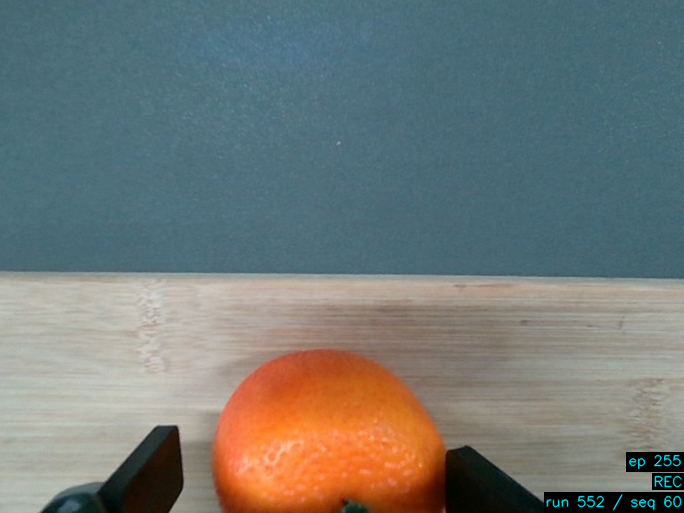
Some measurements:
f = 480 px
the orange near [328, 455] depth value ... 4.8 inches
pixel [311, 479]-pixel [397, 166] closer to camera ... Pixel [311, 479]
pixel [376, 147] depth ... 7.1 inches
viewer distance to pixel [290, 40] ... 7.0 inches
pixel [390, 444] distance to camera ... 5.0 inches
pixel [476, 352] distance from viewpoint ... 6.8 inches
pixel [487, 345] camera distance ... 6.8 inches
